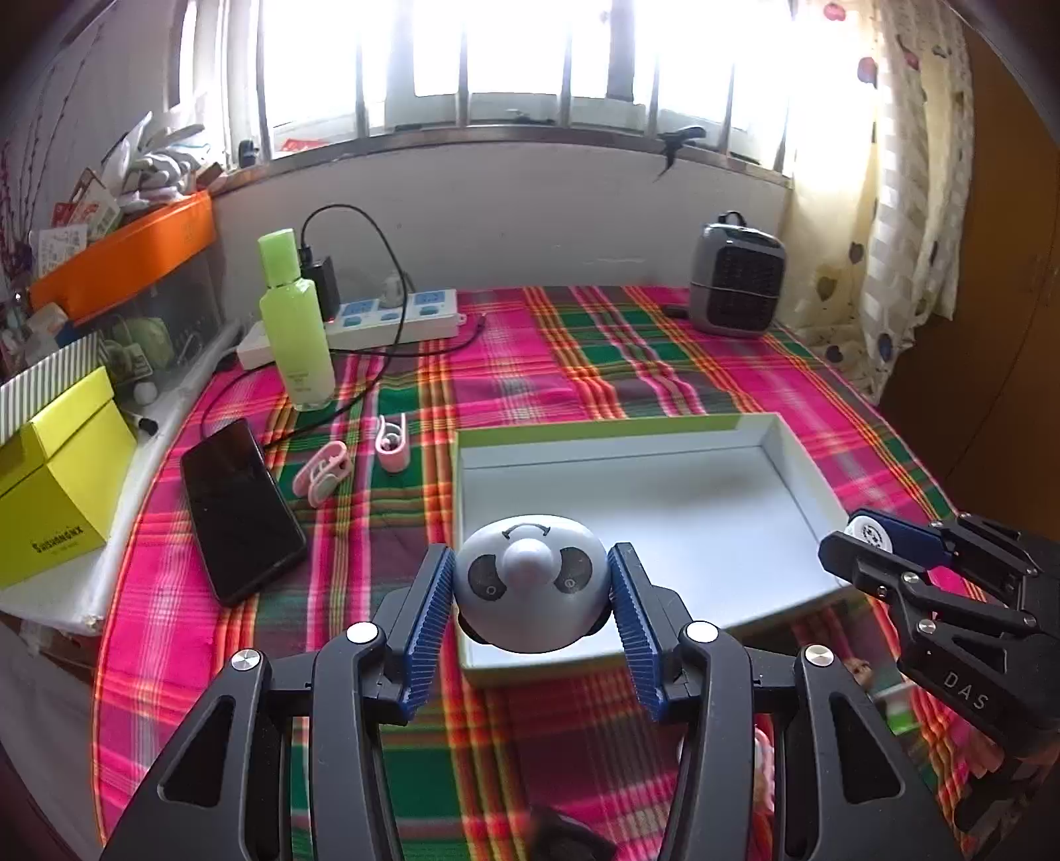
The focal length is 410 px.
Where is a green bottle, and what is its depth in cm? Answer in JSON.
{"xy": [293, 324], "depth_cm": 26.6}
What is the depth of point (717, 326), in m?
0.42
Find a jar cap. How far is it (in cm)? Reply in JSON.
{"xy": [864, 530], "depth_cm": 13.2}
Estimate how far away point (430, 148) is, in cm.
42.0
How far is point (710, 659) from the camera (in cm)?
6.5
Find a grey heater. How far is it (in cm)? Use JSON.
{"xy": [734, 279], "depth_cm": 38.5}
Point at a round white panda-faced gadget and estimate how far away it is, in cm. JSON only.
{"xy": [530, 583], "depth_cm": 10.1}
